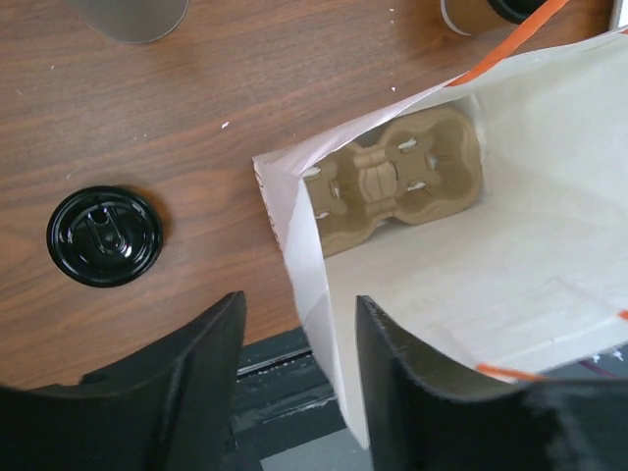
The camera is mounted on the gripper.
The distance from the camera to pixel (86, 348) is 387 millimeters.
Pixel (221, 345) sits 109 millimeters from the camera.
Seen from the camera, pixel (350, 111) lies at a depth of 387 millimeters.
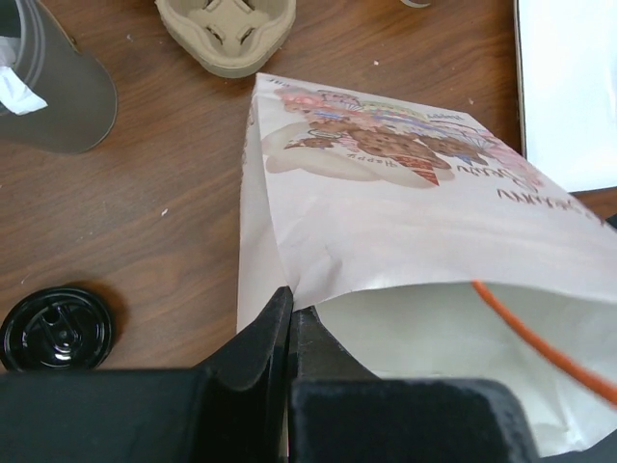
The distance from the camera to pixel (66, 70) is 263 millimeters.
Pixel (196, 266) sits 393 millimeters from the camera.
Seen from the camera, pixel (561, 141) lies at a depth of 432 millimeters.
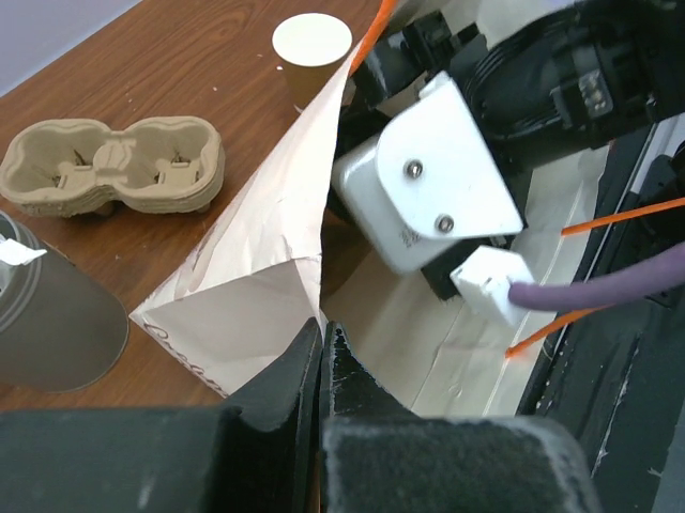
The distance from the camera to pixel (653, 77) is 144 millimeters.
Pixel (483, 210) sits 128 millimeters from the camera.
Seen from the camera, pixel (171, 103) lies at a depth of 544 millimeters.
